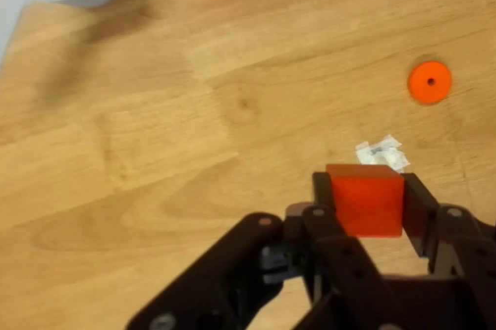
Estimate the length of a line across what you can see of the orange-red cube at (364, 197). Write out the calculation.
Actual size ~ 3.6 cm
Opposite edges: (364, 237), (365, 165)
Size in pixels = sqrt((365 - 364)**2 + (237 - 165)**2) = 72 px
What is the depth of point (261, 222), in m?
0.12
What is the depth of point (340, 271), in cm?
8.9
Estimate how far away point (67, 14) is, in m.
0.33
